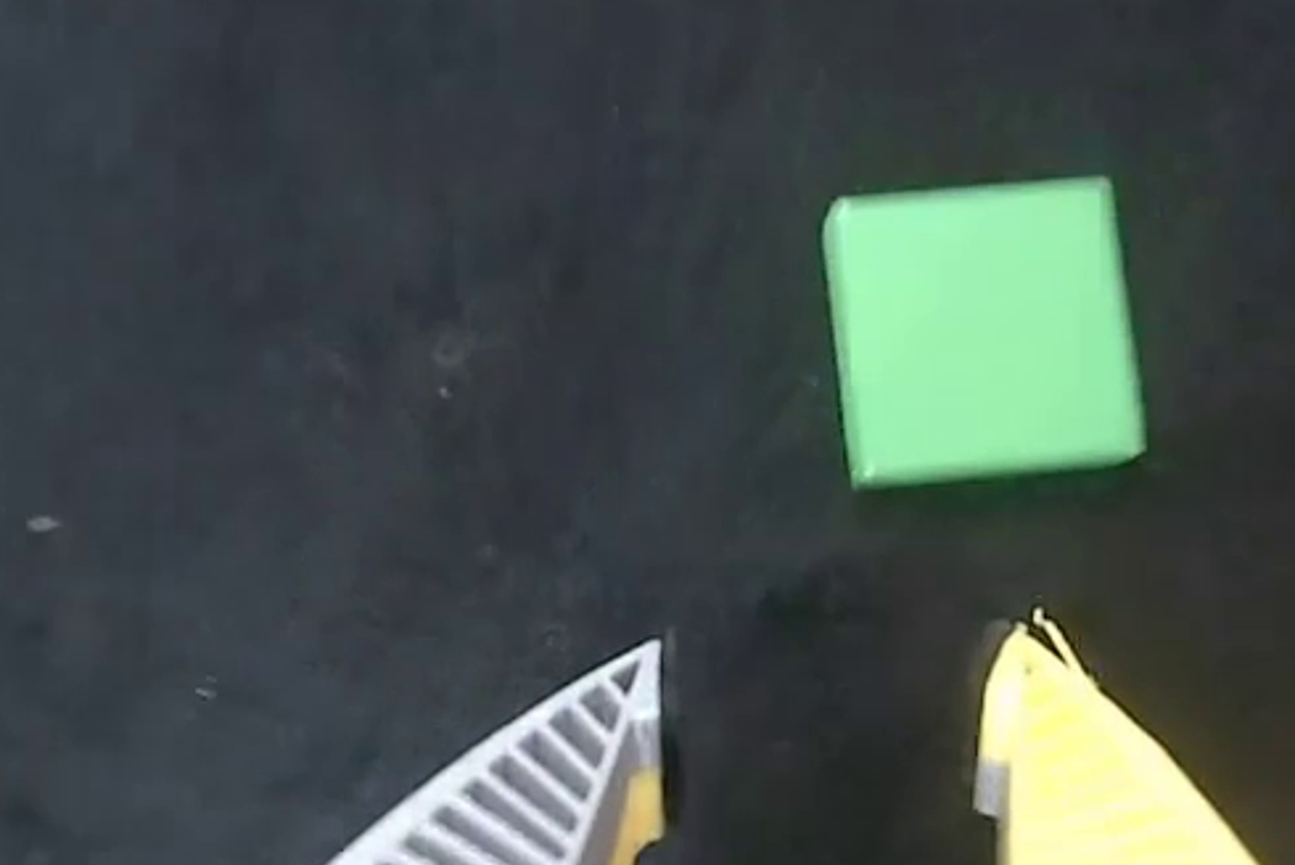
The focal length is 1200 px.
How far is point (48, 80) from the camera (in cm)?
15.3
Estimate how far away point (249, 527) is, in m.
0.15
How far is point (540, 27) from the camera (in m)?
0.16
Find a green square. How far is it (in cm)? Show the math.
Location: (981, 321)
Opposite edges: (836, 344), (1128, 317)
Apparent size = √((1128 − 836)² + (344 − 317)²) = 293 px
True size ≈ 3.6 cm
Depth = focal length × true size / apparent size = 1200 × 3.6 / 293 = 14.7 cm
